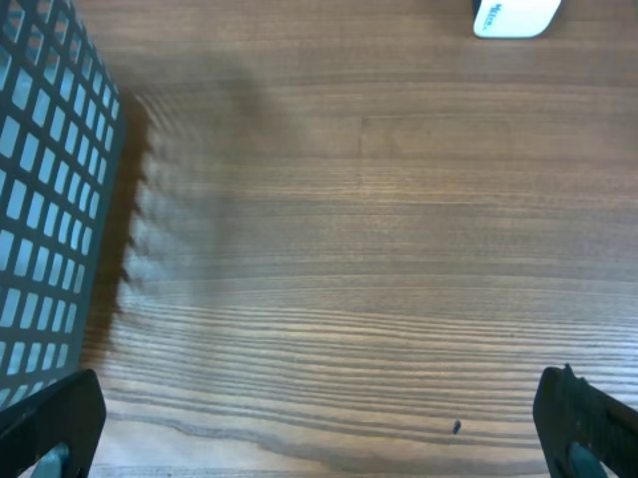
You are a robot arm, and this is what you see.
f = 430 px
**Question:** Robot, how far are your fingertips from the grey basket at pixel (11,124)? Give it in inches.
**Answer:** approximately 11.8 inches

